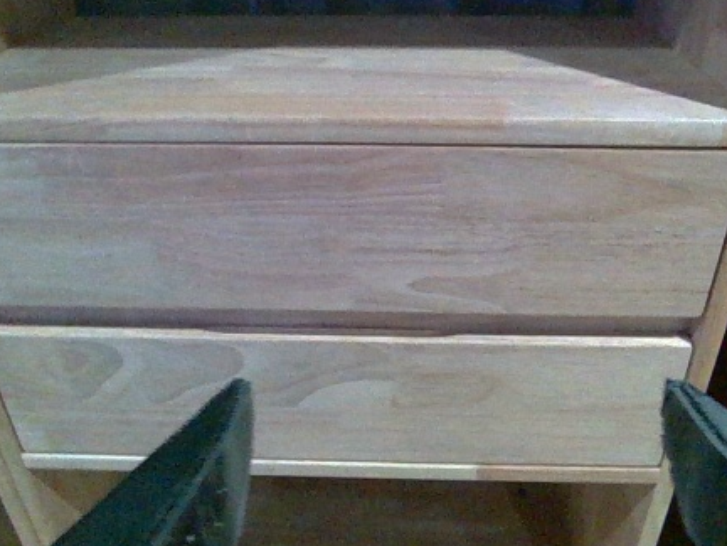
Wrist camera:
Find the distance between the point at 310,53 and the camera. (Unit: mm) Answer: about 547 mm
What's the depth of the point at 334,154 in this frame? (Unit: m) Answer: about 0.422 m
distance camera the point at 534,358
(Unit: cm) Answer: about 50.6 cm
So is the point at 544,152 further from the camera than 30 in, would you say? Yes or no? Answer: no
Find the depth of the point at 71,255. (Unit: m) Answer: about 0.480 m
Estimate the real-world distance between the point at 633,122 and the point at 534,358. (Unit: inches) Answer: about 7.6 in
